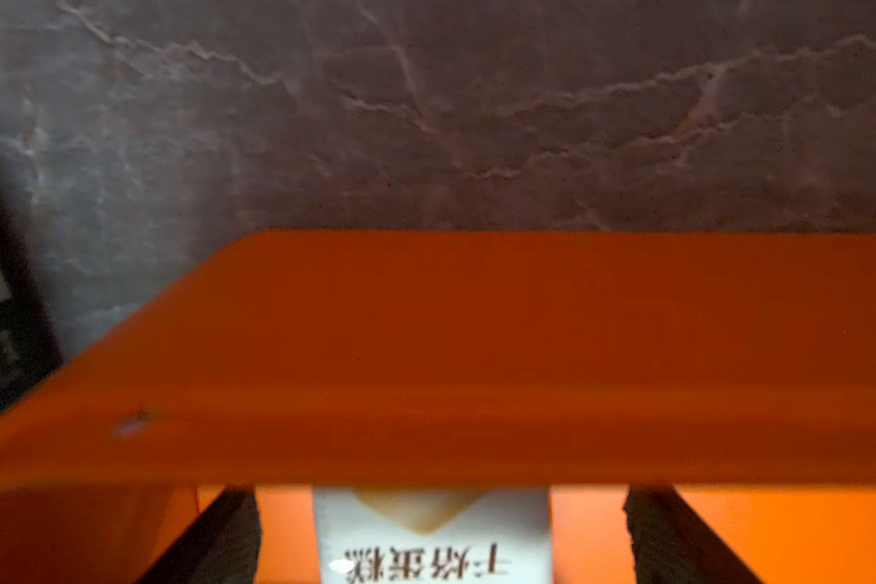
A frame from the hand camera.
Q: in the end effector's frame, how should the end effector translate to align with the white packet at <437, 561>? Answer: About 0.1 cm left and 0.6 cm down.
